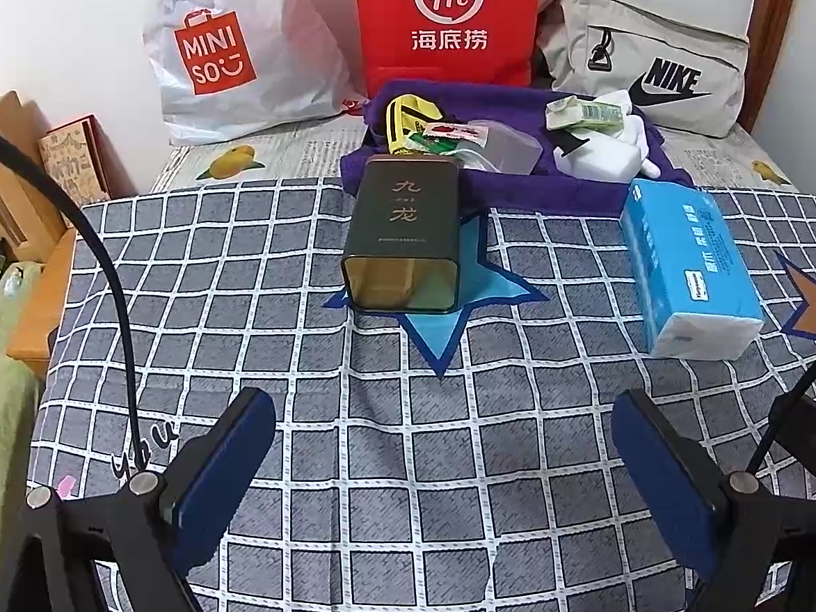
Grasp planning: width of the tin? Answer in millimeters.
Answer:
approx. 78 millimetres
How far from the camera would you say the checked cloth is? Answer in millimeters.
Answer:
approx. 236 millimetres
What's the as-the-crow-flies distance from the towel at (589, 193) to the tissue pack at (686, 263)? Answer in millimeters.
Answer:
approx. 128 millimetres
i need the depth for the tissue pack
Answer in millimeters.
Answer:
approx. 282 millimetres
